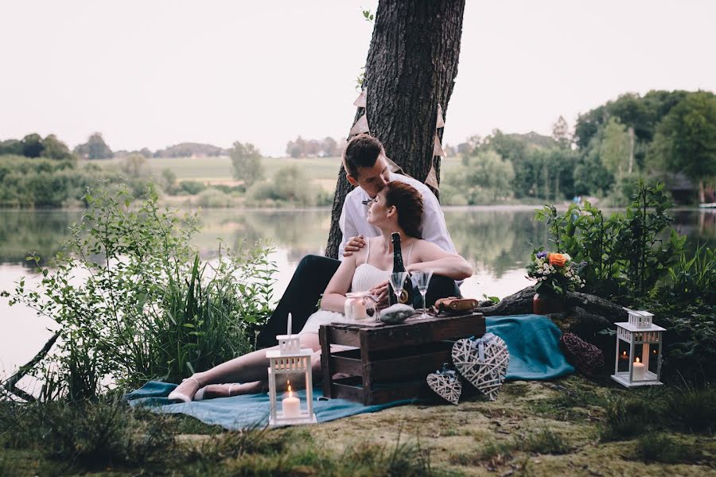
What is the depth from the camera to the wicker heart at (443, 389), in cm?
315.2
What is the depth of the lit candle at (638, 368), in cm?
360.7
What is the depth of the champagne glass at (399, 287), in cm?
309.2
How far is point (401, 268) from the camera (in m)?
3.303
